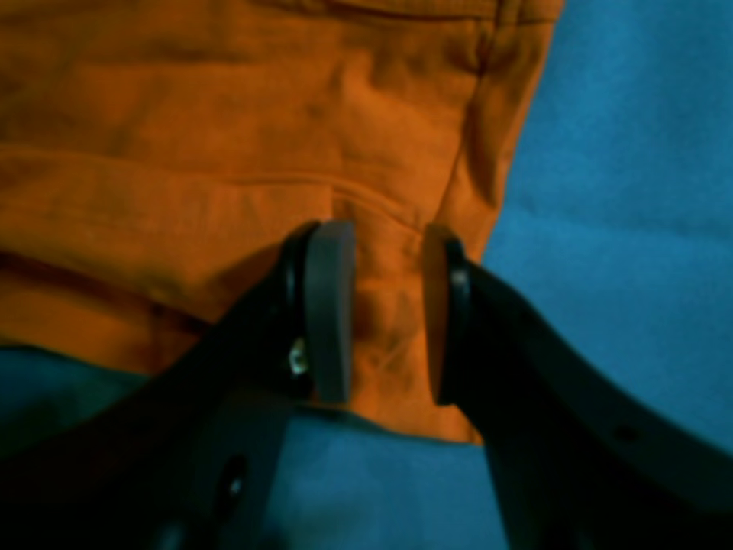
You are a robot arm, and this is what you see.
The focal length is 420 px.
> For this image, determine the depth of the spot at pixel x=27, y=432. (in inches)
6.7 in.
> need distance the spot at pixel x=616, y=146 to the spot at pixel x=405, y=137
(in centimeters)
8.4 cm.
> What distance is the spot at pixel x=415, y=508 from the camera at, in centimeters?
16.6 cm.
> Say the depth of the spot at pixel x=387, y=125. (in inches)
5.6 in.
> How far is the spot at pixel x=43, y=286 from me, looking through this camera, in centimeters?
15.8 cm.
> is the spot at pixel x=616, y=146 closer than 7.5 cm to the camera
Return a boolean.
False
